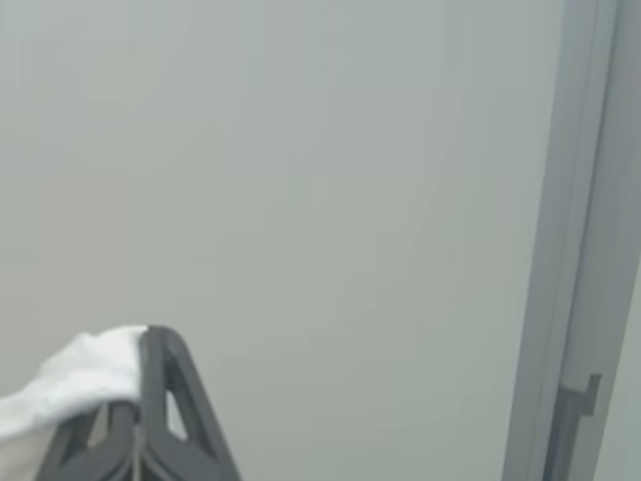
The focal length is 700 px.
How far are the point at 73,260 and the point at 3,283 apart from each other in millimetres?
60

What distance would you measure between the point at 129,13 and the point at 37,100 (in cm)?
8.1

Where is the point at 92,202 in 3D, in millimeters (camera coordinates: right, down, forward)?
(-151, -27, 452)

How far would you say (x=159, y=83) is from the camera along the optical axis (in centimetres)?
42.6

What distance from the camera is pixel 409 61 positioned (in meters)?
0.421

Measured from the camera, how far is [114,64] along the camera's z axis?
423 mm

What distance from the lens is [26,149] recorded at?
43.9 centimetres

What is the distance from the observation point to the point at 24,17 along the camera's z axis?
41.4cm

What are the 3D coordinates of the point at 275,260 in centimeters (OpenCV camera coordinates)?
(-3.0, 1.3, 45.6)

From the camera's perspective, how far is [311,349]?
0.477 metres

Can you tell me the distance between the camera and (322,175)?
440 millimetres

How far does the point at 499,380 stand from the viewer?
48.1 centimetres

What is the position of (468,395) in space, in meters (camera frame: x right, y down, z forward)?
(0.091, 0.100, 0.483)

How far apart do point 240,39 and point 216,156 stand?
0.231 feet

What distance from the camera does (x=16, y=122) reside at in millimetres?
434
